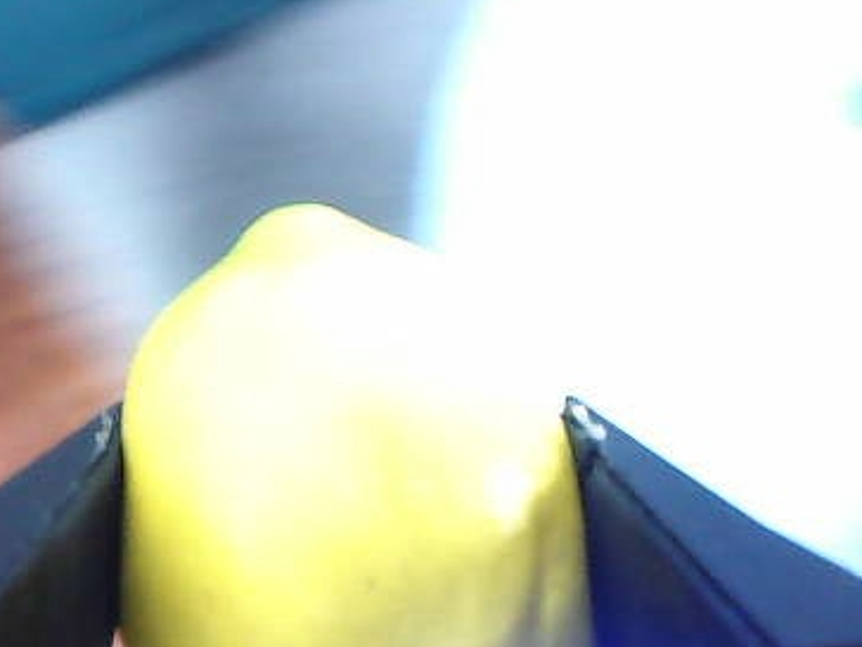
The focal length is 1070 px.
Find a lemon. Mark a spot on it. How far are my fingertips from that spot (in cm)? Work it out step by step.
Where the fingertips would meet: pixel (348, 434), depth ≈ 13.3 cm
Lemon: pixel (356, 607), depth ≈ 10.1 cm
Forward = object depth − fingertip depth = 10.1 − 13.3 = -3.2 cm
Right of the fingertips ≈ 0.1 cm
Down from the fingertips ≈ 1.0 cm
Total distance = √(forward² + right² + down²) = √((-3.2)² + 0.1² + 1.0²) = 3.4 cm
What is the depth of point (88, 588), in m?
0.11
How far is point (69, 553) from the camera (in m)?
0.11
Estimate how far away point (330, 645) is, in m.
0.10
